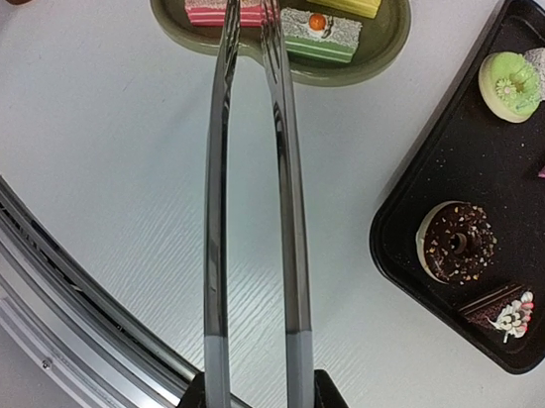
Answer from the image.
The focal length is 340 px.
Which way should I slide the picture under the crop box to centre the black rectangular tray at (477, 158), left or right? Return JSON.
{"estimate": "left"}
If the gripper is at the image centre, which way, left or right, must it move in the image to reach the black rectangular tray at (477, 158)? Return JSON.
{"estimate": "right"}
